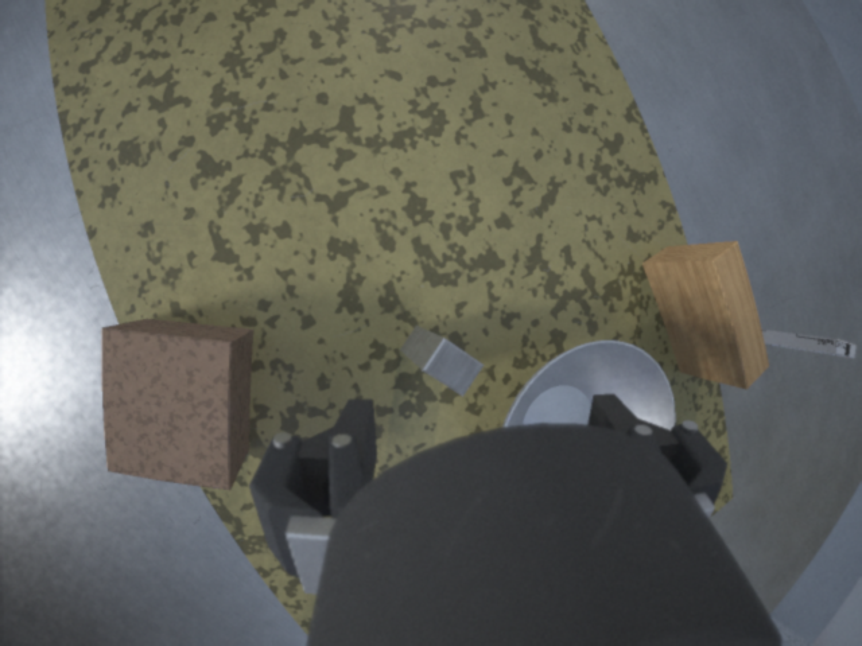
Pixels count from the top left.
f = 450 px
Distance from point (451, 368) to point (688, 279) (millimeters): 147
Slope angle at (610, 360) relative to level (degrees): 55
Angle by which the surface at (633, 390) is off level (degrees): 53
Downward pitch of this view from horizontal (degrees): 76
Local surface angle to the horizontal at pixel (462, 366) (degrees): 0
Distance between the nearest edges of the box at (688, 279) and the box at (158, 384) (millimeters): 221
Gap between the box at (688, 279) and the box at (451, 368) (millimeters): 131
